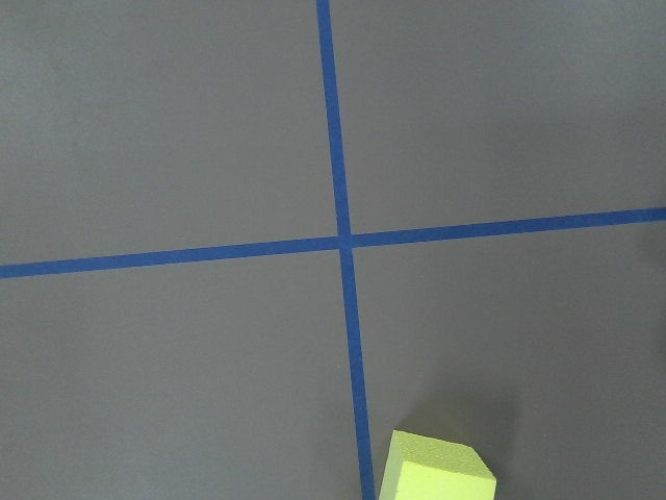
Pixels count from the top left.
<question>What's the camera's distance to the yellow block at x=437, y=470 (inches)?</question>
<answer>That's 11.9 in.</answer>
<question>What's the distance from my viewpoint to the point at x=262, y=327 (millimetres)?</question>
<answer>Roughly 382 mm from the viewpoint.</answer>
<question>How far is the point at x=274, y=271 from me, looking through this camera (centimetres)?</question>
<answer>About 38.3 cm from the camera.</answer>
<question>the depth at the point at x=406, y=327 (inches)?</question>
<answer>Roughly 14.8 in.</answer>
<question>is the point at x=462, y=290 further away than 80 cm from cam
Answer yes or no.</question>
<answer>no</answer>
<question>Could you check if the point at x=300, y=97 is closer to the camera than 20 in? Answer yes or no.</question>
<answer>yes</answer>
